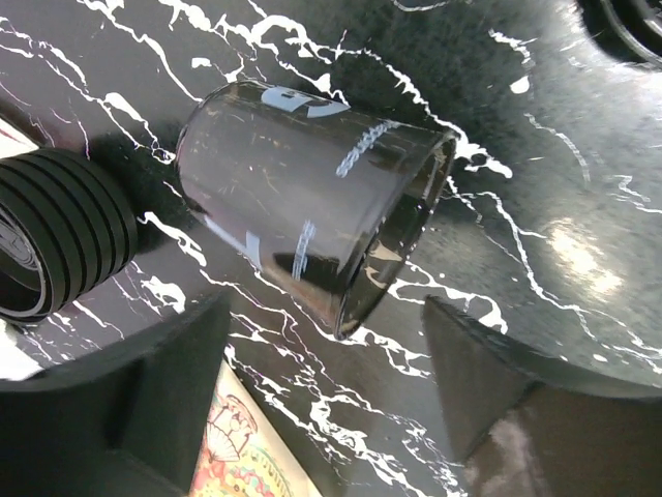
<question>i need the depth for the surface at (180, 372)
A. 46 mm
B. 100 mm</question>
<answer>B</answer>
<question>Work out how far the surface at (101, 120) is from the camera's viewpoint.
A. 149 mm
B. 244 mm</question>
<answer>B</answer>
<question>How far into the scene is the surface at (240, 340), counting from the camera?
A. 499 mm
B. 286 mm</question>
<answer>B</answer>
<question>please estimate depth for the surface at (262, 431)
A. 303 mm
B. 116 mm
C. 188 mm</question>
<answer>A</answer>
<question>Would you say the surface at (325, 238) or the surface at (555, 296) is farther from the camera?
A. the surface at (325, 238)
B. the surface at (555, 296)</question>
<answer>B</answer>
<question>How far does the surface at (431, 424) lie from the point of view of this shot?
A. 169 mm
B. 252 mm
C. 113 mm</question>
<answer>B</answer>
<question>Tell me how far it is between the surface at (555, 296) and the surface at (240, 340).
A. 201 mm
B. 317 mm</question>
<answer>A</answer>
